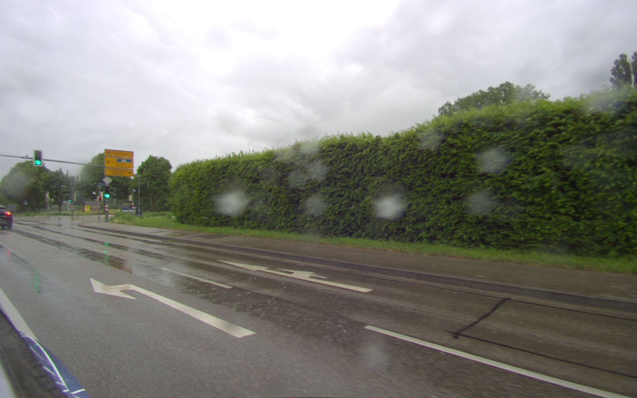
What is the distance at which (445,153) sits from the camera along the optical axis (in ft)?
32.8

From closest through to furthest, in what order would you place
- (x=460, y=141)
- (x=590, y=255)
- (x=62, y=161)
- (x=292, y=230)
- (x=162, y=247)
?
(x=590, y=255), (x=460, y=141), (x=162, y=247), (x=292, y=230), (x=62, y=161)

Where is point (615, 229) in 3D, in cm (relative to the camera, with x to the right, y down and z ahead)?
(685, 69, 751)

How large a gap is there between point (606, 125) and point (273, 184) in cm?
1138

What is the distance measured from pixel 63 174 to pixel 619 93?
272 ft

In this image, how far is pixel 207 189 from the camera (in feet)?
62.1

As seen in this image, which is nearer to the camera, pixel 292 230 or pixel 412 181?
pixel 412 181

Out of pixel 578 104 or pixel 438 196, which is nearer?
pixel 578 104

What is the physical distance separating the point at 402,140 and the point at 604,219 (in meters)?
5.58

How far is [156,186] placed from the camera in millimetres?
64349

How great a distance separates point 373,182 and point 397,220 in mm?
1512

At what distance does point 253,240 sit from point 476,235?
25.9 feet

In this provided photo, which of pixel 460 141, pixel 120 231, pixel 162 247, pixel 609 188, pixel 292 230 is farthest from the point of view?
pixel 120 231

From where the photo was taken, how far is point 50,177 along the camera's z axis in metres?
66.2

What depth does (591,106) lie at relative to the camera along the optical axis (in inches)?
305

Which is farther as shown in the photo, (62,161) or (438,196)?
(62,161)

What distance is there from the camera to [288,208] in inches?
569

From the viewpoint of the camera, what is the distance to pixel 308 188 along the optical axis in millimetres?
13843

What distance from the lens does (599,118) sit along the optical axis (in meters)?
7.66

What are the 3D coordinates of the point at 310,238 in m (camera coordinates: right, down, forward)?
(-0.12, 1.53, 12.68)

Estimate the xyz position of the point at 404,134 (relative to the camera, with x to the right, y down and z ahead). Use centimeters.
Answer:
(326, -219, 1182)

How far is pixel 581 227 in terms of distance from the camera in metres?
7.91

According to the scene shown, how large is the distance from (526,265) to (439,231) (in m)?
2.99
